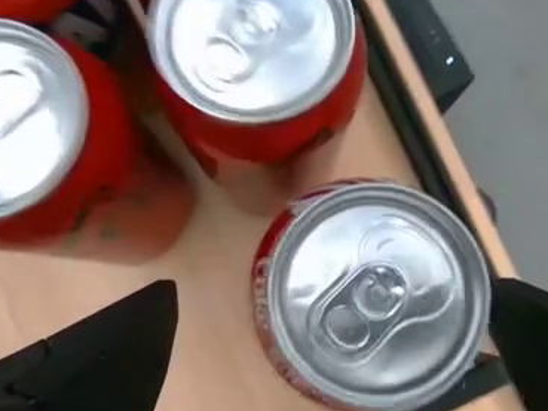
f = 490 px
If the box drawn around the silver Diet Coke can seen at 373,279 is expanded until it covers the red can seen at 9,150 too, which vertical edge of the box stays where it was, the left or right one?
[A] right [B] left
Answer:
A
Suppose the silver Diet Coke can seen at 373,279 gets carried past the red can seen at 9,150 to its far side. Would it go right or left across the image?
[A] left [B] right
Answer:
A
